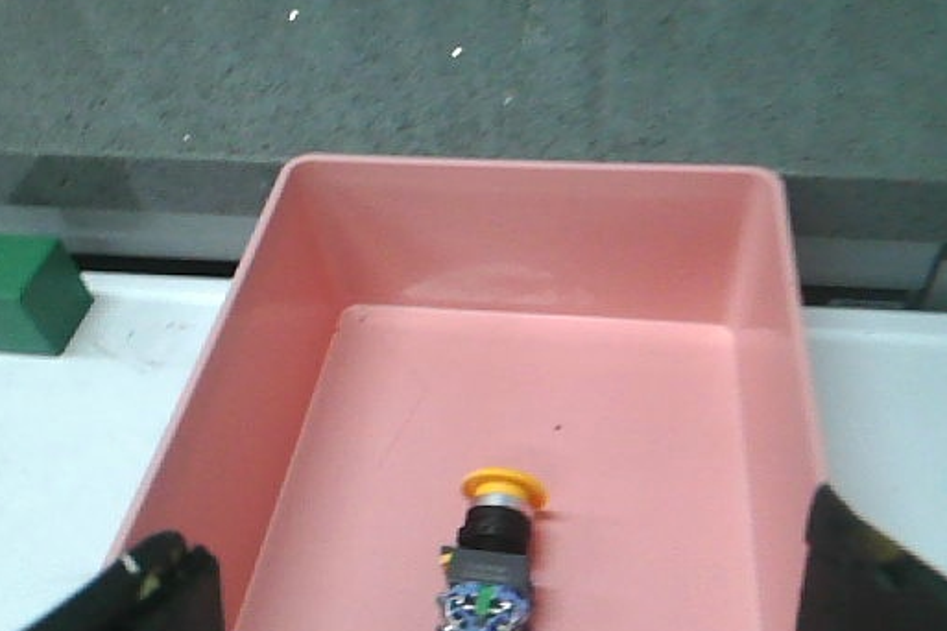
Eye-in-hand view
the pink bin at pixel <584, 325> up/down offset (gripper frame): down 0.097 metres
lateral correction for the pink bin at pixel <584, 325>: right
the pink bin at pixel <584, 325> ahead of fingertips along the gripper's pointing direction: 0.376 metres
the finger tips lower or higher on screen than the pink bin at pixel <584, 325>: lower
